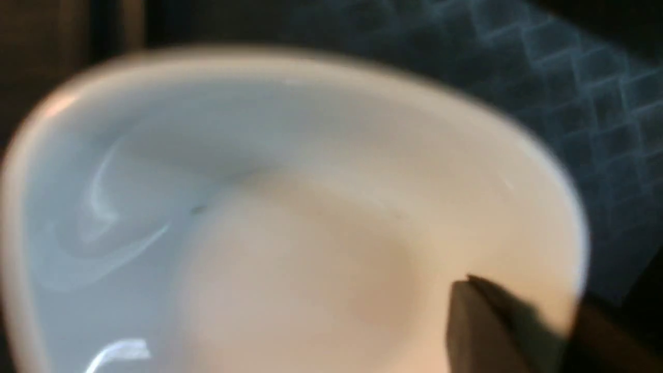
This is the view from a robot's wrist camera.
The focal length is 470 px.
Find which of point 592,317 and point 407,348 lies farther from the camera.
point 407,348
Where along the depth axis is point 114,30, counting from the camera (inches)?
5.0
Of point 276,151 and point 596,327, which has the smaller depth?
point 596,327
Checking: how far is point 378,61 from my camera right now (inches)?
5.2
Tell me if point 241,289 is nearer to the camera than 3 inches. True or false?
false
